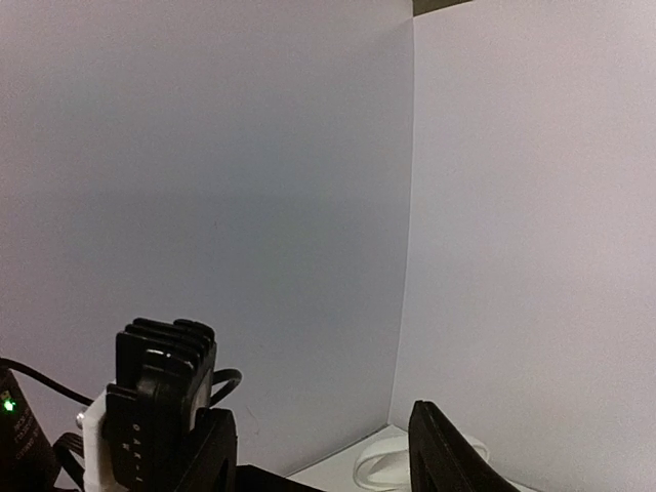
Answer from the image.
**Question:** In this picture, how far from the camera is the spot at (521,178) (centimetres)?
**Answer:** Around 52 cm

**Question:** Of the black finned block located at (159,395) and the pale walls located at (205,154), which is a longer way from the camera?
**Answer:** The pale walls

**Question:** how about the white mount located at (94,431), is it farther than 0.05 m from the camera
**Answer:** Yep

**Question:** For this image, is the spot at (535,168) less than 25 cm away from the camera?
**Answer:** Nope

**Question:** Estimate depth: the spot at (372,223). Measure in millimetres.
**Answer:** Around 626 mm

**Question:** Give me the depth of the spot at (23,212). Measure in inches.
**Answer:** Around 11 in

